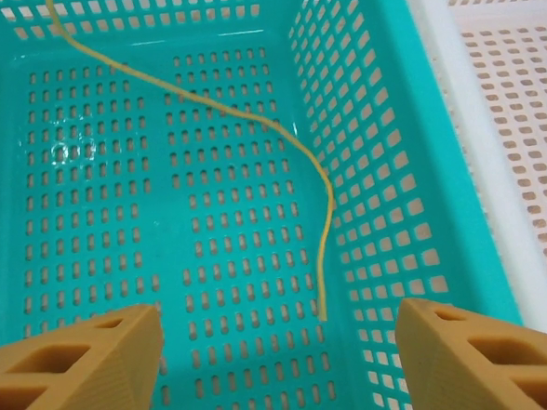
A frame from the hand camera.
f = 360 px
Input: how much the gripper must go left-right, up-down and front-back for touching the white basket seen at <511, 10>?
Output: right 186 millimeters / up 71 millimeters / forward 247 millimeters
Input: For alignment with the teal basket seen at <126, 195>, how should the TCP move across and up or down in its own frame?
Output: left 94 millimeters / down 34 millimeters
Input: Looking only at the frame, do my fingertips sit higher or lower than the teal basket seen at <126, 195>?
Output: lower
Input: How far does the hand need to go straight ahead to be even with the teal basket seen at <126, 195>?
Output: 131 millimeters
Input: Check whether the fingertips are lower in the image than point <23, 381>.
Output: no
